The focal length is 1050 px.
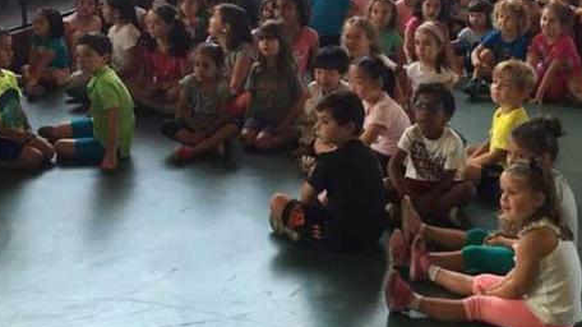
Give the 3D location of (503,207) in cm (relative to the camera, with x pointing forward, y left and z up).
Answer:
(347, -70, -14)

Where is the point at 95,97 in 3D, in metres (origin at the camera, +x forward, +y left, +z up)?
(5.30, 0.99, 0.33)

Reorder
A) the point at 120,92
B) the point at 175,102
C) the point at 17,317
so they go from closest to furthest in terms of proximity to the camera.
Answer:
the point at 17,317 → the point at 120,92 → the point at 175,102

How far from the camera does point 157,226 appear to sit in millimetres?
4453

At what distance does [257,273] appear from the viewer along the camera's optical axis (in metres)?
3.95

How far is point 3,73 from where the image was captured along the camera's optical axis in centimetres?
532

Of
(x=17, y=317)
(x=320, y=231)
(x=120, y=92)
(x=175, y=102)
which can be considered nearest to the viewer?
(x=17, y=317)

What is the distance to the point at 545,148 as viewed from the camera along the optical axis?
147 inches

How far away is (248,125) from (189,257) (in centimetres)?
169

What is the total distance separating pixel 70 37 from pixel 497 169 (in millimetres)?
3695

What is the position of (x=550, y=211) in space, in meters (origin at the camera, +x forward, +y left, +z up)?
(3.37, -0.83, -0.15)

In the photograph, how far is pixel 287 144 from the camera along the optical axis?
5.63 metres

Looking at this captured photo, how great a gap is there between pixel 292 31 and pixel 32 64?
186 centimetres

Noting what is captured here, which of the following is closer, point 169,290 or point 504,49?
point 169,290

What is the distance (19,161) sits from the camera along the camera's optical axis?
5235mm

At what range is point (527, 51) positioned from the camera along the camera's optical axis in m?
6.91

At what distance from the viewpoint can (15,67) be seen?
7.73 meters

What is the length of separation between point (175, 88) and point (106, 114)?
1.22 m

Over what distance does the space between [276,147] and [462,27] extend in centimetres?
303

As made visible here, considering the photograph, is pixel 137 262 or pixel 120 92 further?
pixel 120 92

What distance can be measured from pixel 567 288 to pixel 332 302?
81 cm

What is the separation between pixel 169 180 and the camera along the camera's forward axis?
5115 mm

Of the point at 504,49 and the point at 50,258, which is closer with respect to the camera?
the point at 50,258
